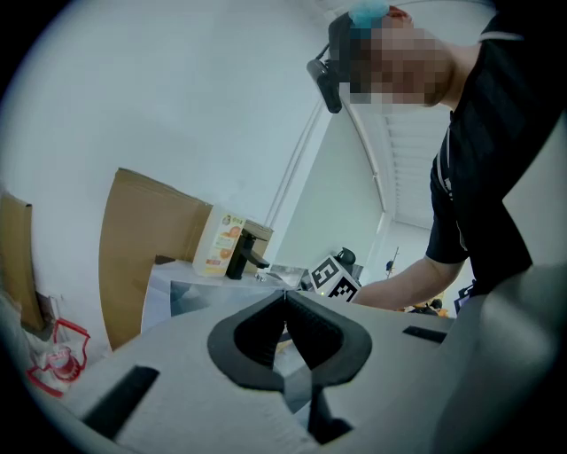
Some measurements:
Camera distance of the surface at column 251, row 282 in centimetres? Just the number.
45

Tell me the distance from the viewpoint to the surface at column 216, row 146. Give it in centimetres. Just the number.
40

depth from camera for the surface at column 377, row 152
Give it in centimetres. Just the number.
176

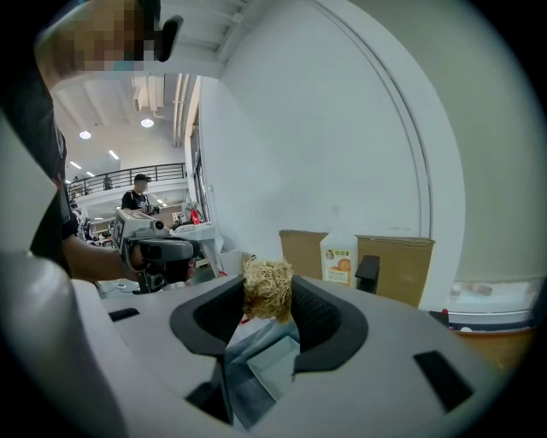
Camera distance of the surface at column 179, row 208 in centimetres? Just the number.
546

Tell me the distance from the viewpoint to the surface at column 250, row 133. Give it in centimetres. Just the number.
76

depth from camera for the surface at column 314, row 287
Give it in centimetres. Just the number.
8

